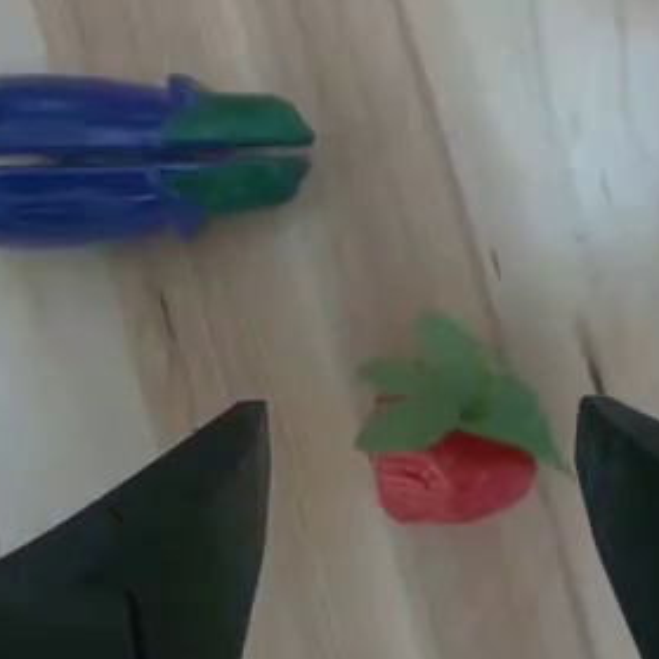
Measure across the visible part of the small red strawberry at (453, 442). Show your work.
True size ≈ 3.0 cm
Edge pixels: (413, 362), (490, 516)
Size in the image = √((490 − 413)² + (516 − 362)²) = 172 px
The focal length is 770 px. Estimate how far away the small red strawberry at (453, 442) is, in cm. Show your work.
Depth = focal length × true size / size in the image = 770 × 3.0 / 172 = 13.4 cm
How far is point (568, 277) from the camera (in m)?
0.155
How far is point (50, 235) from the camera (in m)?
0.144
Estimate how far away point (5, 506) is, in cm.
17.4
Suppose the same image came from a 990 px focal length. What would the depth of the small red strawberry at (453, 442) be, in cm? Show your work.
Depth = focal length × true size / size in the image = 990 × 3.0 / 172 = 17.3 cm
